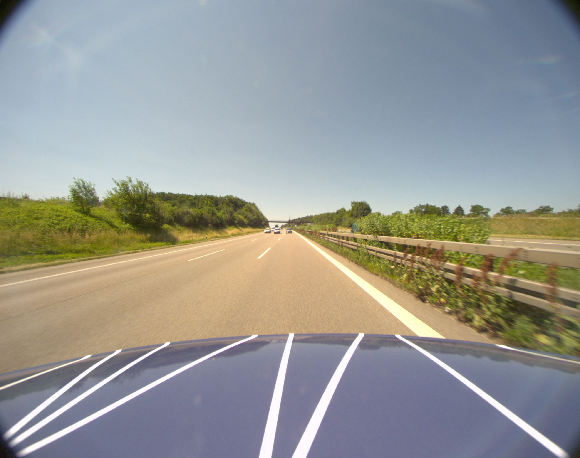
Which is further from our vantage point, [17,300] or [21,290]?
[21,290]

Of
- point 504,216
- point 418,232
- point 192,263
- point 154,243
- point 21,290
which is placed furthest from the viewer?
point 504,216

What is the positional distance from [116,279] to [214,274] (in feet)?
11.7

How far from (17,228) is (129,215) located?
1100 cm

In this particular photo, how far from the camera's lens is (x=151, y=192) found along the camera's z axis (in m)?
26.9

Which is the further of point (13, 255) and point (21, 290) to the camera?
point (13, 255)

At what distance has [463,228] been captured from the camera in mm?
6196

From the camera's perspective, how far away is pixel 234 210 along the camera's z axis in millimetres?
72214

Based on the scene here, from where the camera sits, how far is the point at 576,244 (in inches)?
590

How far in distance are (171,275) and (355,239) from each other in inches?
334

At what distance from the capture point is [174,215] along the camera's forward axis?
3522 centimetres

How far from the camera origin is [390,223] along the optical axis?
7.76 m

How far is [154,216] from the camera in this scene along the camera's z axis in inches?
1050

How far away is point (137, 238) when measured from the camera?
22945 mm

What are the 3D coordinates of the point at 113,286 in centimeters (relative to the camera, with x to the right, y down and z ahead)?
(-570, 186, 670)

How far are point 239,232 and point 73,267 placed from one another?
4918 centimetres

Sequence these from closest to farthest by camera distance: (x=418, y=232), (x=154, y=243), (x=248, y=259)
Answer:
(x=418, y=232), (x=248, y=259), (x=154, y=243)

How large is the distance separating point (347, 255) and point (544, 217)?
93.5 feet

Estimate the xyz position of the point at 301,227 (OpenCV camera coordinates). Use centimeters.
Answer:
(328, -48, 6193)

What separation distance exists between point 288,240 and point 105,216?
21.1 metres

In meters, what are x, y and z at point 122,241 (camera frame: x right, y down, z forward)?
(-16.74, 1.28, 20.80)

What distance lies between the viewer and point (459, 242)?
639 cm

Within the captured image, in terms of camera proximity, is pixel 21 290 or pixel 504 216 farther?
pixel 504 216
